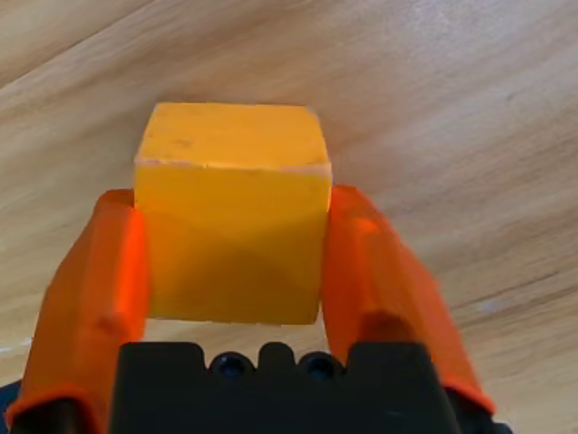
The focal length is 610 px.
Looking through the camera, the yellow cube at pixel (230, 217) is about 12.9 cm away.
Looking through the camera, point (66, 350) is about 9.2 cm away.
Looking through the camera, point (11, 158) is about 16.5 cm away.
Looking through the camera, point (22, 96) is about 15.6 cm away.
